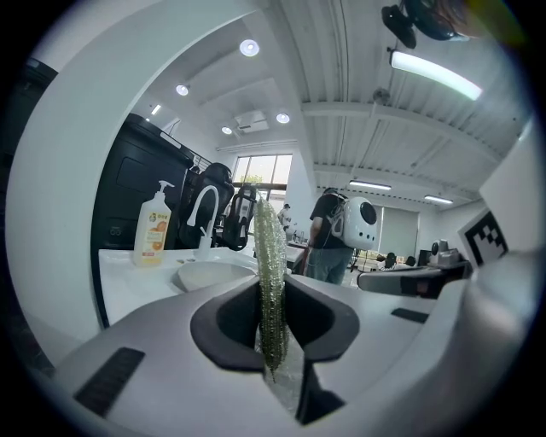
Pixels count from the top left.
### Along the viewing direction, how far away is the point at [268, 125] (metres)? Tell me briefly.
From the lens, the point at [268, 125] is about 4.54 m away.

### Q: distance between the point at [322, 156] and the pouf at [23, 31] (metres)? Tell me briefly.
I can't find the pouf in this picture.

